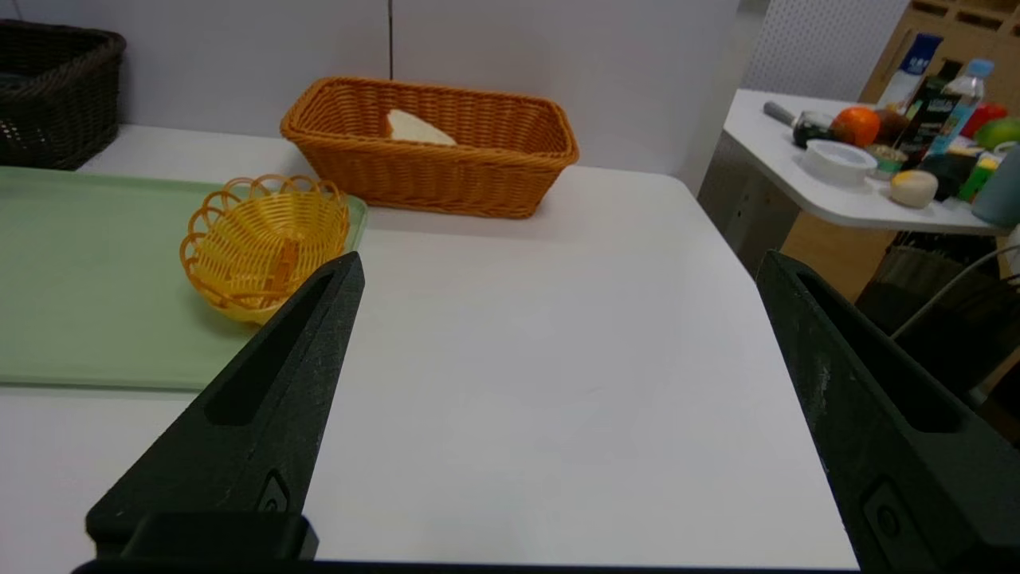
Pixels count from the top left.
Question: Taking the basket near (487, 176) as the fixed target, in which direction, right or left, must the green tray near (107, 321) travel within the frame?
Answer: Right.

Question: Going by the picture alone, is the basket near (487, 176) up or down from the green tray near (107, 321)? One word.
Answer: Up.

